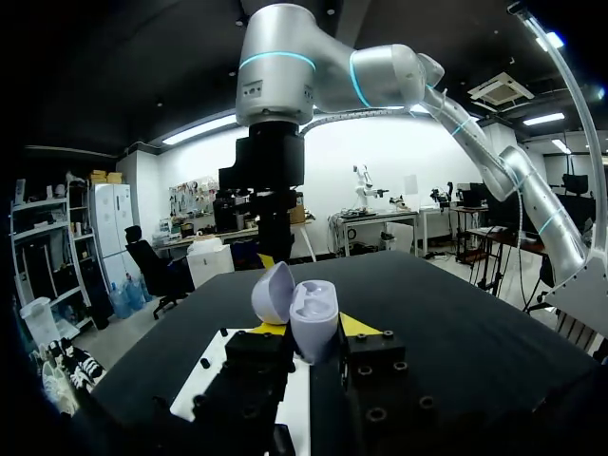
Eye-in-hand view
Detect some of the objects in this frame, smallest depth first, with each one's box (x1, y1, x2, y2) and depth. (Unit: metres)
- black office chair: [125, 225, 194, 319]; 1.752 m
- white plastic bin: [186, 245, 234, 288]; 1.929 m
- white workbench: [339, 211, 418, 256]; 2.214 m
- cardboard box: [289, 192, 306, 224]; 2.438 m

